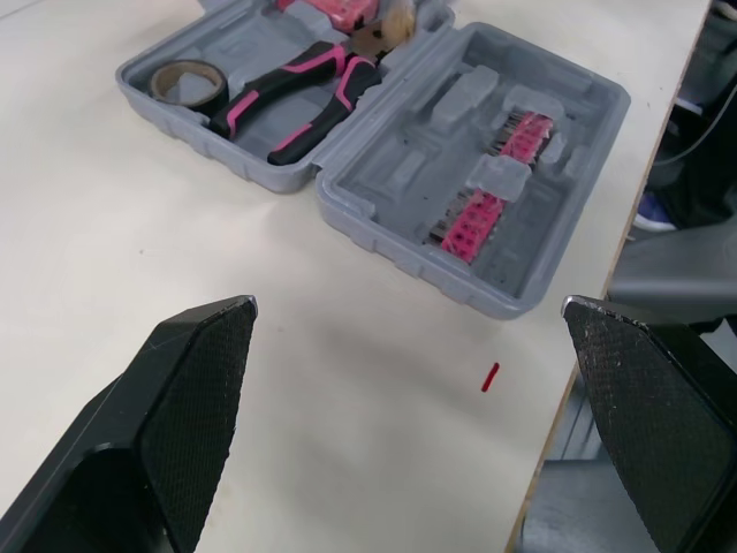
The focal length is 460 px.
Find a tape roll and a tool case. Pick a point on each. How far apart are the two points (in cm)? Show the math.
Tape roll: pixel (169, 74), depth ≈ 25.5 cm
Tool case: pixel (389, 169), depth ≈ 24.1 cm
Gap in the image plane ≈ 13.7 cm
Depth gap = 25.5 - 24.1 = 1.4 cm
Distance = sqrt(gap in the image plane^2 + depth gap^2) = sqrt(13.7^2 + 1.4^2) = 13.8 cm
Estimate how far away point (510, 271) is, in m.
0.225
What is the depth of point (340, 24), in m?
0.299
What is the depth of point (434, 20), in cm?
31.9
